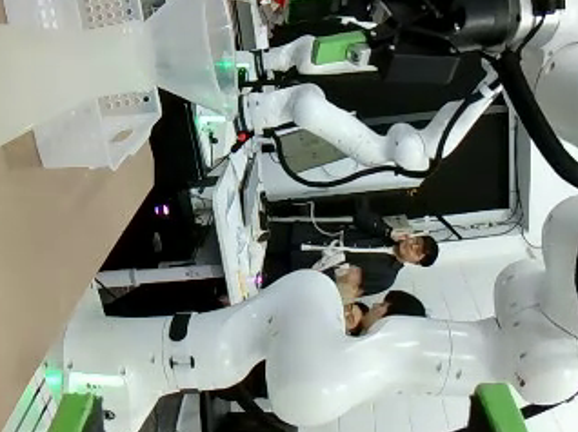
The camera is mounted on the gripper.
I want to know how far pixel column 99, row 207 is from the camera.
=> Approximately 0.736 m.
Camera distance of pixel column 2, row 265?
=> Approximately 0.505 m.
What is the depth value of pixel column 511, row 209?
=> Approximately 4.701 m.
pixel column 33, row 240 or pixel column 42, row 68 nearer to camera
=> Pixel column 42, row 68.
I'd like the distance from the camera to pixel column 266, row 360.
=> Approximately 0.849 m.
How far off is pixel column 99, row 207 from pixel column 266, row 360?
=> Approximately 0.296 m.
